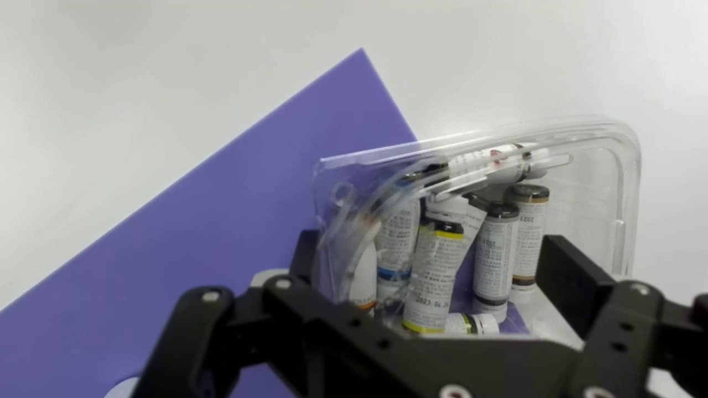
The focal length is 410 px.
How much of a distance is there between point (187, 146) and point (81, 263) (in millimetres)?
76

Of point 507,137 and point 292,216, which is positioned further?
point 507,137

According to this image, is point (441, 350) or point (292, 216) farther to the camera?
point (292, 216)

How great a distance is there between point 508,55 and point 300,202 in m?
0.14

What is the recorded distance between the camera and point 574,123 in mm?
262

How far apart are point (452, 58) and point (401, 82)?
0.03 metres

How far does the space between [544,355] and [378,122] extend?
15.3 centimetres

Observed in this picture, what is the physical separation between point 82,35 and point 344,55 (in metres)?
0.11

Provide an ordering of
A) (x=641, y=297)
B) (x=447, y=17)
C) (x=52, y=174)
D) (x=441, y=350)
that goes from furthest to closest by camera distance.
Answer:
1. (x=447, y=17)
2. (x=52, y=174)
3. (x=641, y=297)
4. (x=441, y=350)

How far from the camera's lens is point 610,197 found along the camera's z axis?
29.1cm

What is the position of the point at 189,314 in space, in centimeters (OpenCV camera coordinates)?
(-4.1, 2.8, 9.9)

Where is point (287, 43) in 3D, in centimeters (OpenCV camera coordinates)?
(-3.3, -7.6, 19.4)

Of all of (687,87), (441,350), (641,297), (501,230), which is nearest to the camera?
(441,350)

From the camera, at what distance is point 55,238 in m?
0.19

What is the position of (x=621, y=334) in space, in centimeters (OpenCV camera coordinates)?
(5.9, 2.9, 9.0)

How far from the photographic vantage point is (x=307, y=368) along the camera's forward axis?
98mm

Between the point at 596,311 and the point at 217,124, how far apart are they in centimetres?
17.3

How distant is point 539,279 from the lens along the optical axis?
0.16 m

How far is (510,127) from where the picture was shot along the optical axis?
0.813ft

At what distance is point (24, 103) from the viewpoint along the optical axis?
170 mm

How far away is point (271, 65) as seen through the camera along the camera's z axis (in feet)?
0.64

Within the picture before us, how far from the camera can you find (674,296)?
348mm
